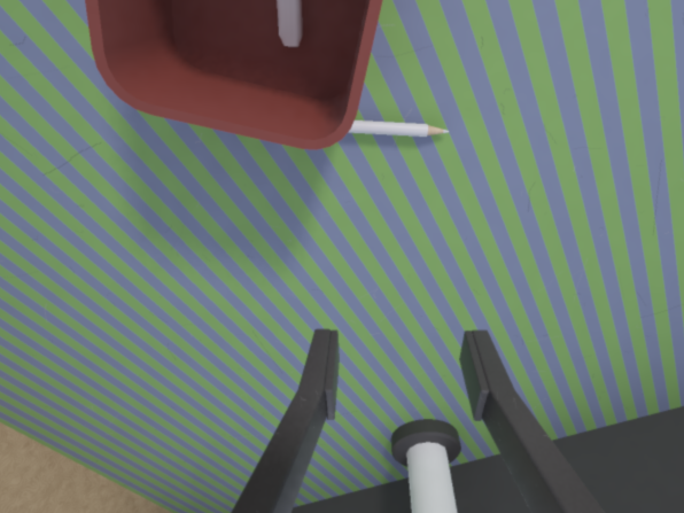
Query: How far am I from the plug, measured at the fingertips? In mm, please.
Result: 207 millimetres
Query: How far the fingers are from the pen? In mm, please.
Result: 190 millimetres
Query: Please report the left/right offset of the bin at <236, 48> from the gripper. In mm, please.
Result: Left 96 millimetres
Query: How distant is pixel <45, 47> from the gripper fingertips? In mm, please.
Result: 300 millimetres
